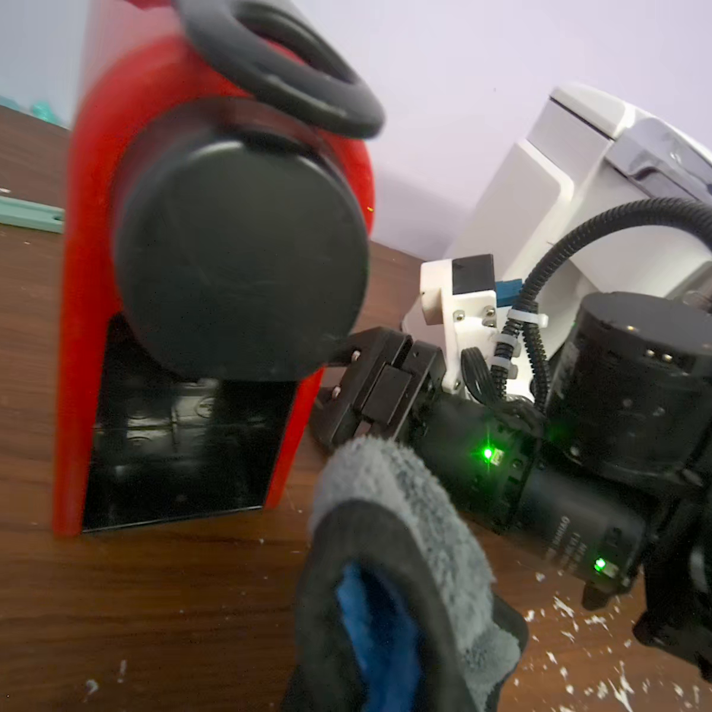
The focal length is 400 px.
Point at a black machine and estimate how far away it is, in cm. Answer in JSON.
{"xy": [617, 470], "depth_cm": 14.8}
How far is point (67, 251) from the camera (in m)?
0.096
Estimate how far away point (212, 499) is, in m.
0.212
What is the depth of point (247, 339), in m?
0.100
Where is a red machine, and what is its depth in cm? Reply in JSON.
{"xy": [222, 206], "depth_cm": 8.1}
